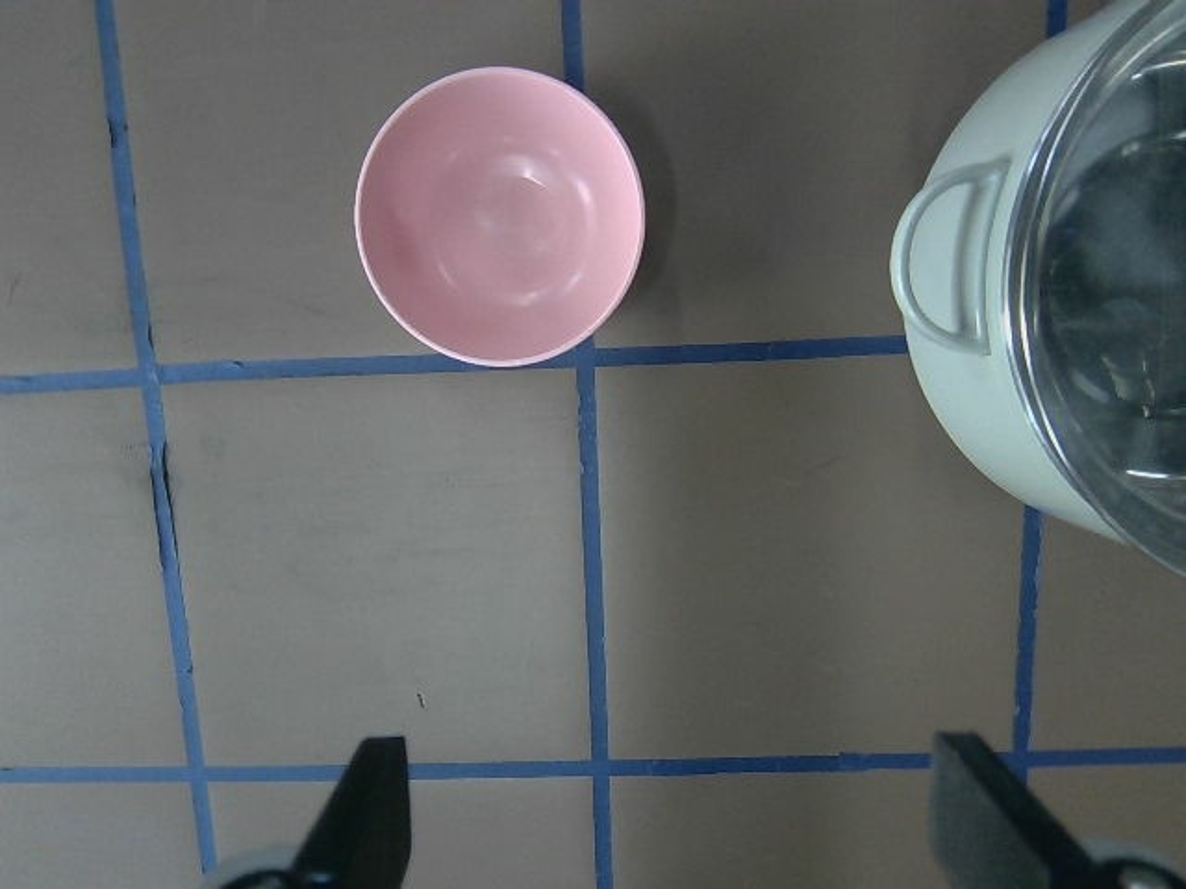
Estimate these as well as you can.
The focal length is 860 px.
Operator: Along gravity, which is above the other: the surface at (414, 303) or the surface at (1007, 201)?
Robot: The surface at (1007, 201) is higher.
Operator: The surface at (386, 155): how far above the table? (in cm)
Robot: It's 4.7 centimeters up.
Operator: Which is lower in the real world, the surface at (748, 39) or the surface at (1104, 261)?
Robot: It's the surface at (748, 39).
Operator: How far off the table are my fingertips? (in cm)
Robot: The drop is 31.0 centimeters.
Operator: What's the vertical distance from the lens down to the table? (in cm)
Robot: It's 45.9 centimeters up.
